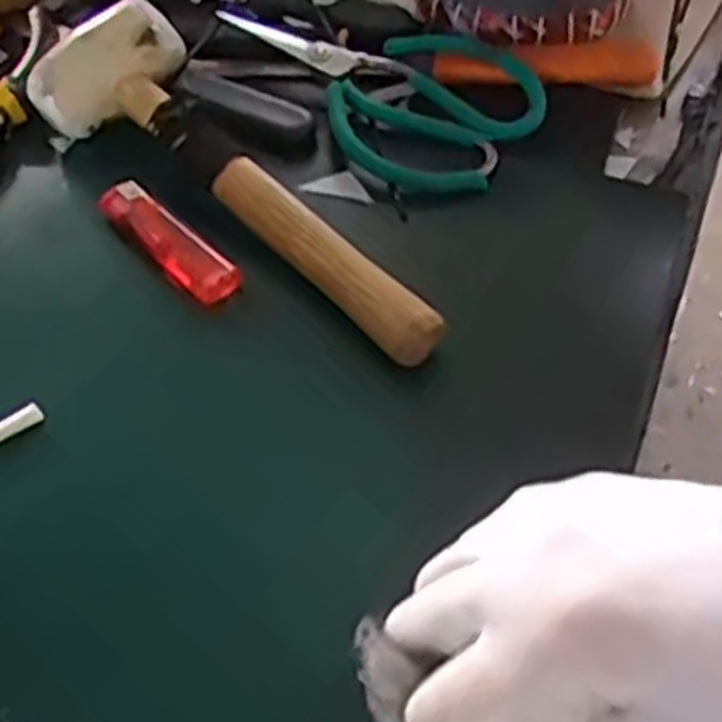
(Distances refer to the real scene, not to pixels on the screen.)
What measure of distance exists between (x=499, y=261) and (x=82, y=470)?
198mm

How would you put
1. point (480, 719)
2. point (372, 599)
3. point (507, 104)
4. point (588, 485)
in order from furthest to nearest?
1. point (507, 104)
2. point (372, 599)
3. point (588, 485)
4. point (480, 719)

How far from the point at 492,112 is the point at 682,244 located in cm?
11.7

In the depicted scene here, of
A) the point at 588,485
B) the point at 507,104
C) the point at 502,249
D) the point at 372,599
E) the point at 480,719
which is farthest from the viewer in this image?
the point at 507,104

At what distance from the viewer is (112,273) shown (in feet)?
1.449

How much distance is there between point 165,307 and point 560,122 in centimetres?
21.8

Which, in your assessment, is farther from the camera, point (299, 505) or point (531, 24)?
point (531, 24)

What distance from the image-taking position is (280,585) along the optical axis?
399mm

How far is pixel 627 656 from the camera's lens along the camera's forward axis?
226 mm

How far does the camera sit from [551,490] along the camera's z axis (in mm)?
282

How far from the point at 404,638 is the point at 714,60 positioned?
16.31 inches

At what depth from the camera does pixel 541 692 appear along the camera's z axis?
0.228m

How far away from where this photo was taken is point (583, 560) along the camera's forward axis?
23.7 cm

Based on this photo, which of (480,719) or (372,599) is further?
(372,599)

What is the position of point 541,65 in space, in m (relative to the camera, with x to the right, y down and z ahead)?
(0.096, -0.158, 0.524)

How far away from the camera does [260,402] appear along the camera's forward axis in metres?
0.412

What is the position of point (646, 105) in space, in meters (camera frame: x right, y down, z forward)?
(0.148, -0.132, 0.506)

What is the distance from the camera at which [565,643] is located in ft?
0.745

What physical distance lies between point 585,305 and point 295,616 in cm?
17.8

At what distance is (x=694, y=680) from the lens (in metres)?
0.228

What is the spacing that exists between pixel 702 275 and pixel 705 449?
0.926ft

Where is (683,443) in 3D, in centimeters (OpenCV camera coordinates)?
(43.3, 11.0, 133.6)

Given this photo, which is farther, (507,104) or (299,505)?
(507,104)
